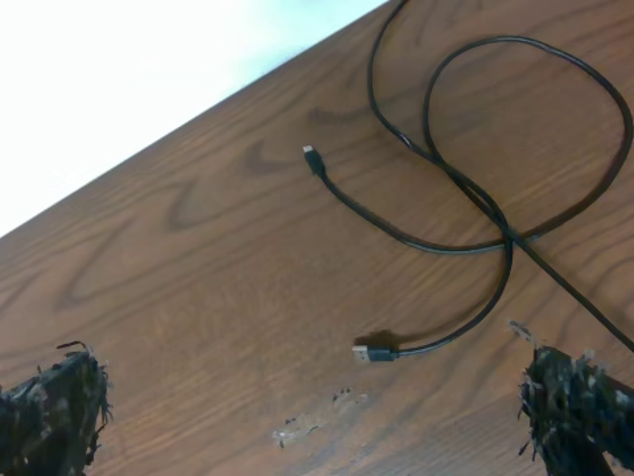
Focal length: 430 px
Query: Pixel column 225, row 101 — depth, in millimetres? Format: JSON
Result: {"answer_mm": 433}
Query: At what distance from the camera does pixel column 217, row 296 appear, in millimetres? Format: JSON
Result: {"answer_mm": 380}
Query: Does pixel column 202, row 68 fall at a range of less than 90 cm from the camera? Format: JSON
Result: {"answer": true}
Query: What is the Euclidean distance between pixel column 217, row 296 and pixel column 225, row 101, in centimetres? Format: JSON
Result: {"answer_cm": 19.9}
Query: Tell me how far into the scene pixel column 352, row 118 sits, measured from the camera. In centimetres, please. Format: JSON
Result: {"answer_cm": 39.7}
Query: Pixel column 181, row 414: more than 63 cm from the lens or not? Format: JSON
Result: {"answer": false}
